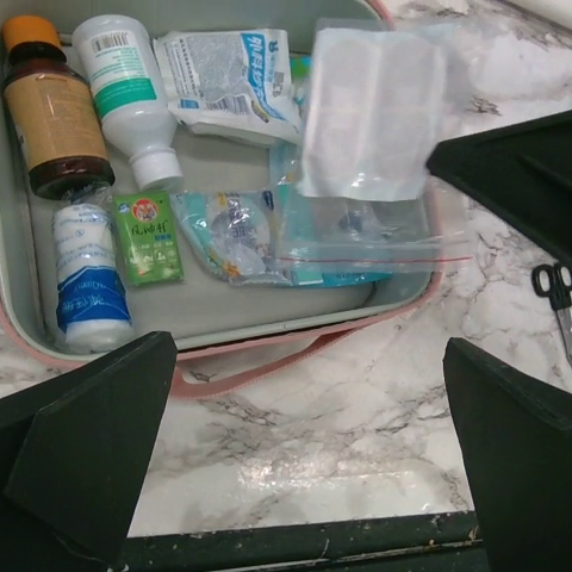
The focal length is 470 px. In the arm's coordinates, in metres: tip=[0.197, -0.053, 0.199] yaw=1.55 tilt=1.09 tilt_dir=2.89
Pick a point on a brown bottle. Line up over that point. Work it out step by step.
Brown bottle: pixel (49, 100)
Where the gripper would land: (203, 360)
Gap right in the image ≈ -0.099 m
Gap up in the image ≈ 0.141 m
Image right, in the arm's axes = (cos(yaw), sin(yaw)) = (cos(1.55), sin(1.55)) = (0.021, 1.000)
Image up, in the arm's axes = (-sin(yaw), cos(yaw)) = (-1.000, 0.021)
Move = gap right × image right + gap up × image up = -0.099 × (0.021, 1.000) + 0.141 × (-1.000, 0.021) = (-0.143, -0.096) m
Target = tip + move = (0.197, -0.053) + (-0.143, -0.096) = (0.054, -0.149) m
Length of the move = √((-0.143)² + (-0.096)²) = 0.172 m
Already lined up (within 0.02 m)? 0.172 ≥ 0.02, so no
